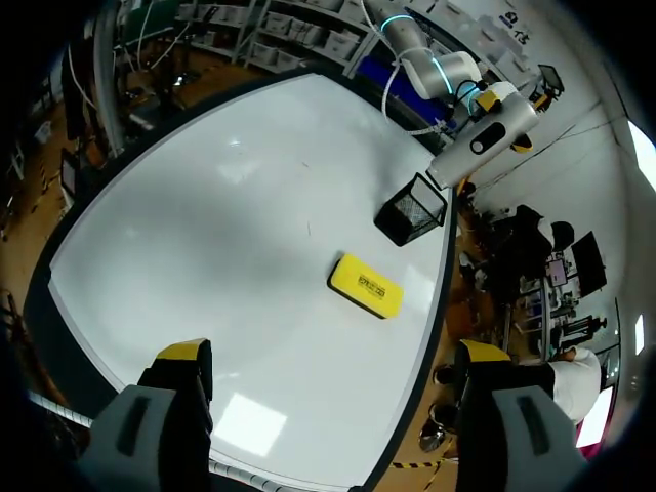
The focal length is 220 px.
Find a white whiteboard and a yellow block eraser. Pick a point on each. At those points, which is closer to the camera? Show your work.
White whiteboard: at (205, 224), depth: about 24.7 cm
Yellow block eraser: at (367, 286), depth: about 28.9 cm
Compare the depths: 24.7 < 28.9
Closer to the camera: white whiteboard
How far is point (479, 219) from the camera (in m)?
2.194
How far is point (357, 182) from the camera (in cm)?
39.5
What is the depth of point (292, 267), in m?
0.280
